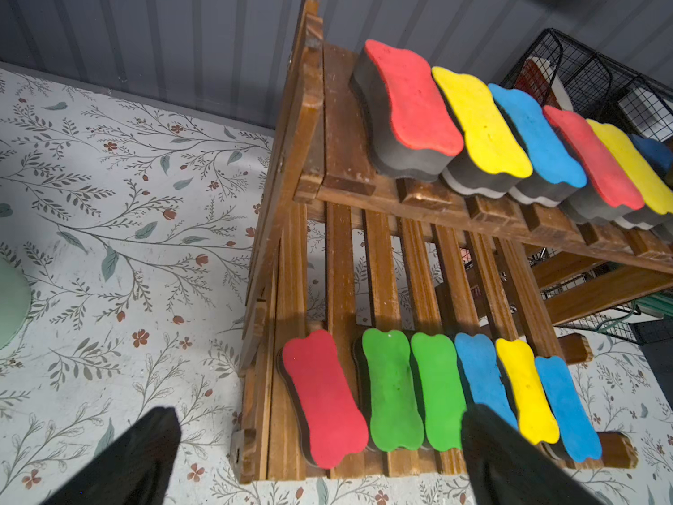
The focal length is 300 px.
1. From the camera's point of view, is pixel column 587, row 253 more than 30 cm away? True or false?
False.
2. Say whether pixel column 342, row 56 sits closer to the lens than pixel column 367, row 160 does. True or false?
False.
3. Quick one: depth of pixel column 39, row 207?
32.2 cm.
